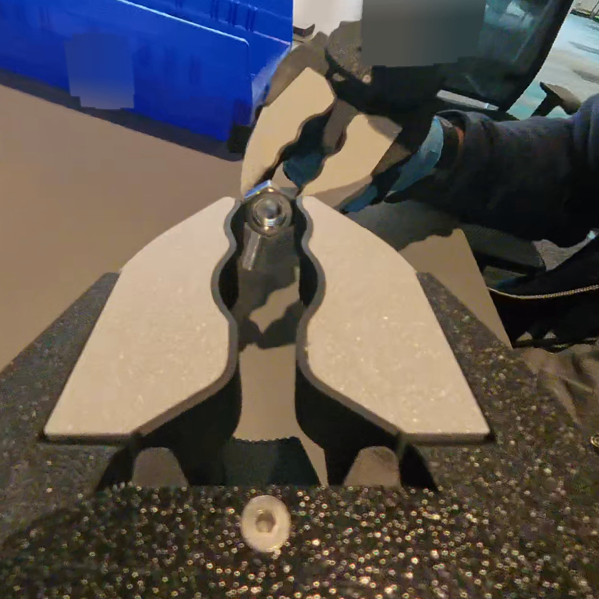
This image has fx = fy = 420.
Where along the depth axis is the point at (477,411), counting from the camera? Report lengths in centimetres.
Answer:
7.1cm
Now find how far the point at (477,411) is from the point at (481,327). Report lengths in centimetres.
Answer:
2.0cm
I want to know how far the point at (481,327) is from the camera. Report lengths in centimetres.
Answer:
8.4cm
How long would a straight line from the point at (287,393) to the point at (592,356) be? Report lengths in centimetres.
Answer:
24.4cm
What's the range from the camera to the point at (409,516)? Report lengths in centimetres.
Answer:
5.5cm
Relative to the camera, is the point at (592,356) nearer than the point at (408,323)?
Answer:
nope
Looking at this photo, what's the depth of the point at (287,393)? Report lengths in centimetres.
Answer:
24.8cm
